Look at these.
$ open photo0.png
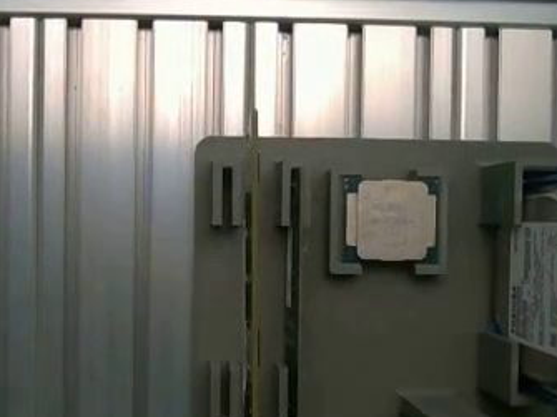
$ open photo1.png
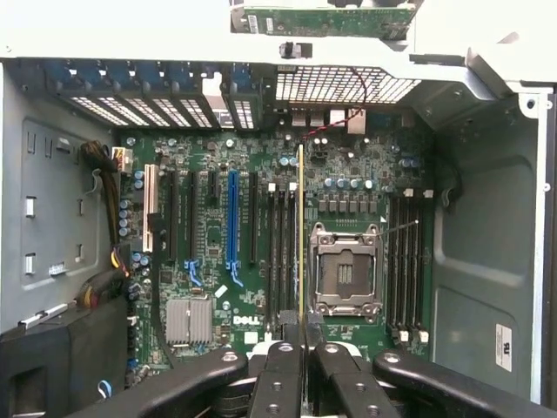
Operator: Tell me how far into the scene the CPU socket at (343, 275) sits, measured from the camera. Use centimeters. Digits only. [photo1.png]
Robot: 35.1
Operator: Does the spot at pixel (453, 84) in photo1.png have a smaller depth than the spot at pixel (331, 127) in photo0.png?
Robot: yes
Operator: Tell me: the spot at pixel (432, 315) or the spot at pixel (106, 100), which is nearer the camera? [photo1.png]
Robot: spot at pixel (106, 100)
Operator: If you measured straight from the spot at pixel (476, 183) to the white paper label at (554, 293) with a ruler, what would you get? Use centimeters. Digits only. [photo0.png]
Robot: 8.7
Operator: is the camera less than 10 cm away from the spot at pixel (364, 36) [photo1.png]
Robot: no
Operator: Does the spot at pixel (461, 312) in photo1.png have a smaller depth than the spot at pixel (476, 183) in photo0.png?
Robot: yes
